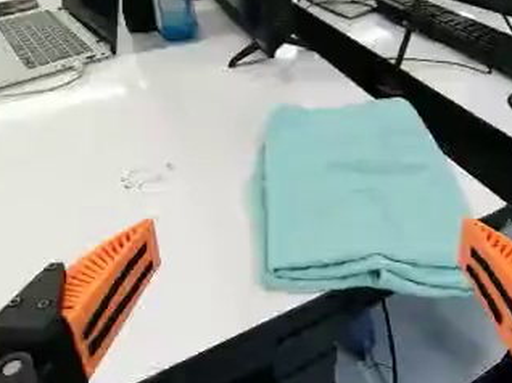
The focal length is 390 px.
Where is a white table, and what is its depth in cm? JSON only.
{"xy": [16, 226], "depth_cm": 36.5}
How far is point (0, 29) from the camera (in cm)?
72.9
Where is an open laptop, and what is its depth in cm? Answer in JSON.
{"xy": [45, 49], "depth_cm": 66.4}
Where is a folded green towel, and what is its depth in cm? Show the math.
Position in the image: (359, 192)
Opposite edges: (252, 202), (464, 197)
Size in the image = √((464 − 252)² + (202 − 197)²) = 212 px
Actual size ≈ 21.4 cm
Depth = focal length × actual size / size in the image = 390 × 21.4 / 212 = 39.4 cm
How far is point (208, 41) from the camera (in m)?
0.72
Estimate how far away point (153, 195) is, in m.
0.40
